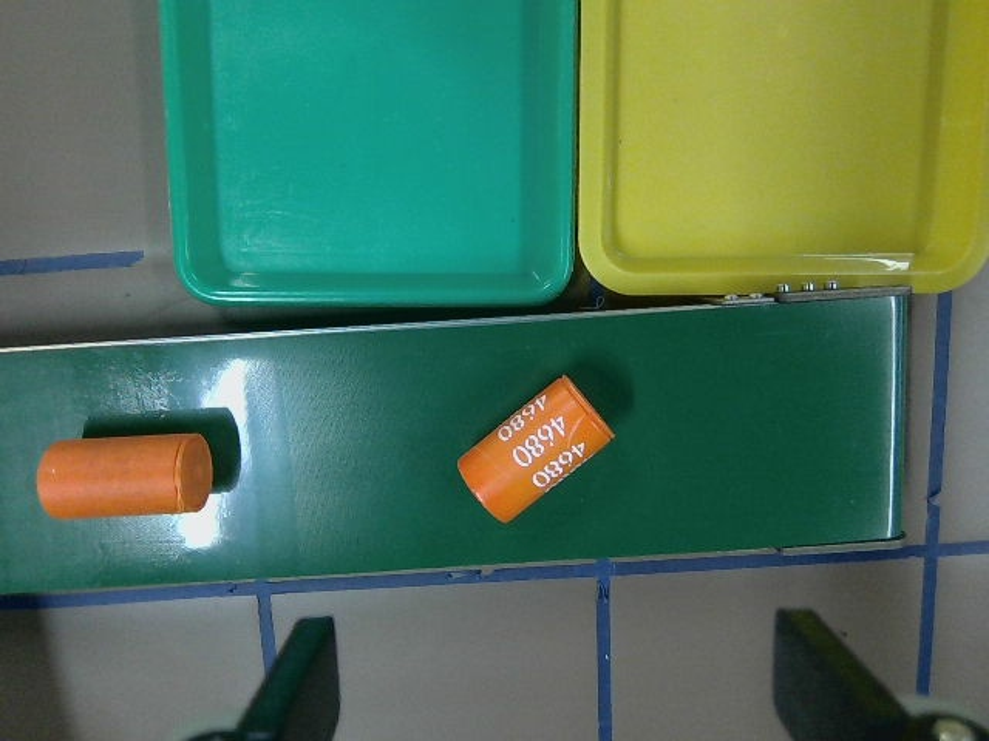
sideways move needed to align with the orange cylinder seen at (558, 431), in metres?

That's 0.021 metres right.

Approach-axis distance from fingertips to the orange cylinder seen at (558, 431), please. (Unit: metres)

Around 0.240 metres forward.

